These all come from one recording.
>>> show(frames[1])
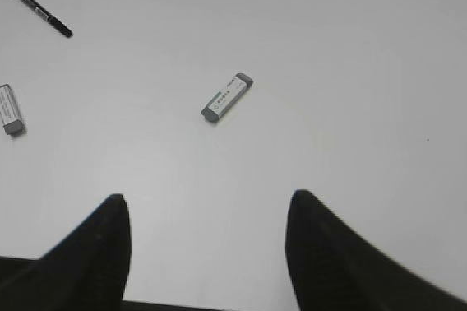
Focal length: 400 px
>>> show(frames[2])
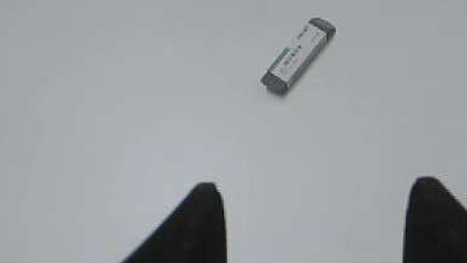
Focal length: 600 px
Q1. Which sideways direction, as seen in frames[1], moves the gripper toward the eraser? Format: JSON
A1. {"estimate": "left"}

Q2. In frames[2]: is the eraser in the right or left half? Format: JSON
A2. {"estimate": "right"}

